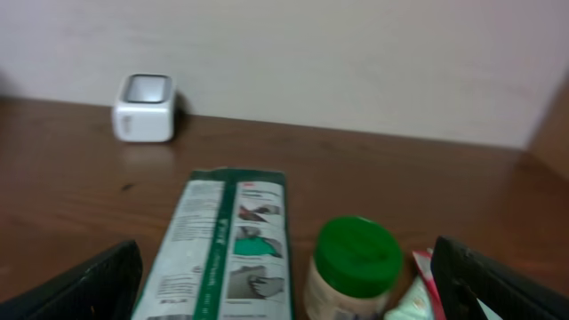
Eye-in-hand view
To pick up the green lid, how wide is it across?
=> 6.2cm
